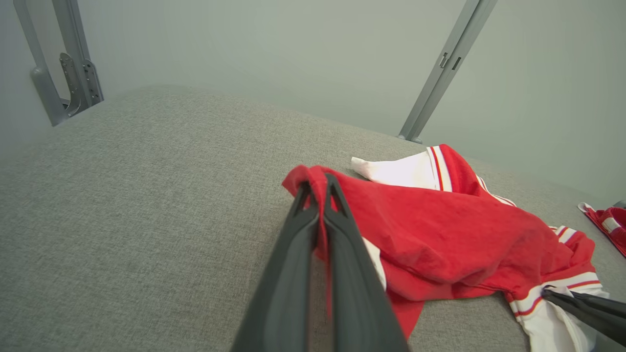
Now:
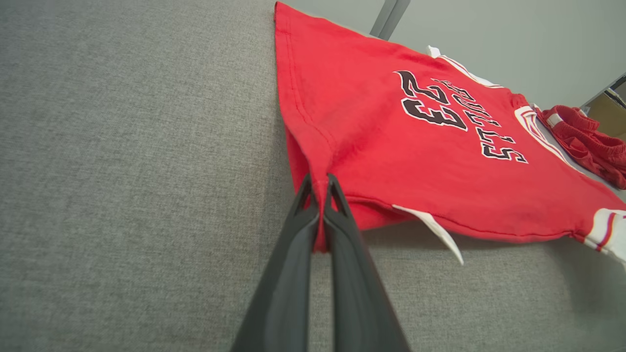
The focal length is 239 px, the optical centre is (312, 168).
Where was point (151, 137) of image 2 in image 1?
[214, 286]
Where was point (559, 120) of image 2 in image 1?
[617, 226]
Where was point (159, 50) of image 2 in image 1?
[226, 193]
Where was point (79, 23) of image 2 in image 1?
[168, 170]
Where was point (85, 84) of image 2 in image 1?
[168, 233]
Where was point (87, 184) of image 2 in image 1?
[163, 337]
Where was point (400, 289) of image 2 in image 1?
out of view
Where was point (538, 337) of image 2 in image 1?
out of view
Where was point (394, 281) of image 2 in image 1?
out of view
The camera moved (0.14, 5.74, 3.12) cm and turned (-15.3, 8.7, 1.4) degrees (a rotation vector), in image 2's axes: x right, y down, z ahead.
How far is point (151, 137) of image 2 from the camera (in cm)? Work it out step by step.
Match in image 1: (214, 286)
Lens distortion: small
Without the rotation = (214, 286) rotated by (15.3, -8.7, -1.4) degrees = (182, 222)
Parallax in y = 222 - 137 = 85 px
Pixels from centre = 222 - 168 = 54 px
Depth = (focal length × move down - pixels from centre × move ahead) / parallax = (239 × 5.74 - 54 × 3.12) / 85 = (1371.86 - 168.48) / 85 = 1203.38 / 85 = 14.2 cm
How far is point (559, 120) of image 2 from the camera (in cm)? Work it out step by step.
Match in image 1: (617, 226)
Lens distortion: too large to triangulate
Depth ≈ 35.7 cm
